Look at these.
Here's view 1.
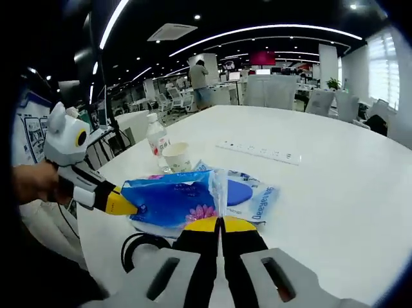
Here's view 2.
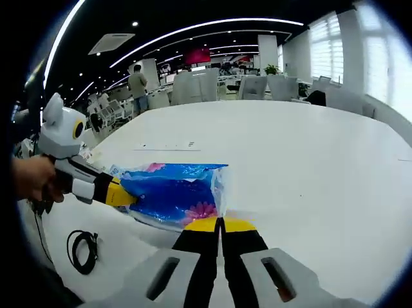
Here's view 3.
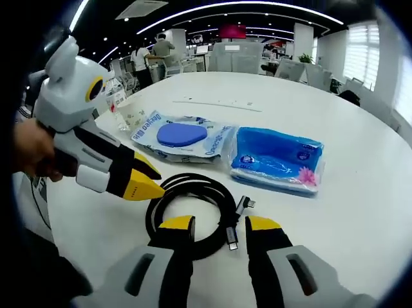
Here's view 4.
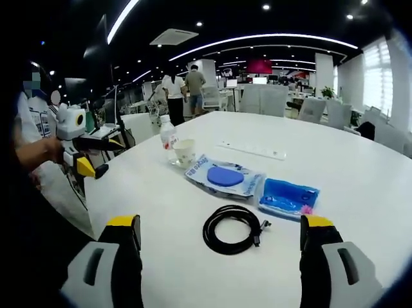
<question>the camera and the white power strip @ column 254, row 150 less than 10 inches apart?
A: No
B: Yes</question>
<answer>A</answer>
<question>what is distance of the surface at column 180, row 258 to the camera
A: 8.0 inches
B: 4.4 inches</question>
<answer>A</answer>
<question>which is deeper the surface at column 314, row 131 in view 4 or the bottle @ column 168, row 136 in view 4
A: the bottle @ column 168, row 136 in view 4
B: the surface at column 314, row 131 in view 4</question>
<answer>B</answer>
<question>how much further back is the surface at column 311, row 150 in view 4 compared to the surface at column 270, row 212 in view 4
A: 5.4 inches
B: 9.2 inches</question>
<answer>B</answer>
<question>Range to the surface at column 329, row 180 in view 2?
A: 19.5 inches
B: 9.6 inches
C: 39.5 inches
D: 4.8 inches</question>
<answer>B</answer>
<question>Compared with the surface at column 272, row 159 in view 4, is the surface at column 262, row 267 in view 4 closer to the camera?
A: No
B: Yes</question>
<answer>B</answer>
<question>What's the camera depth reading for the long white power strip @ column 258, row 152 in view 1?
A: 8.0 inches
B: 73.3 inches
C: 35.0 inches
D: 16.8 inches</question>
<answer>D</answer>
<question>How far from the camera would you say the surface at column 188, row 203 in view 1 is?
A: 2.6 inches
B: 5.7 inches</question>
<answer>B</answer>
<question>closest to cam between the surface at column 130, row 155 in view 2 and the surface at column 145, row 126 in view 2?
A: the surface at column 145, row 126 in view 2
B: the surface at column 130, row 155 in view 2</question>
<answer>B</answer>
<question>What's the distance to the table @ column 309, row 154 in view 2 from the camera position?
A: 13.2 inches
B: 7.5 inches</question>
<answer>A</answer>
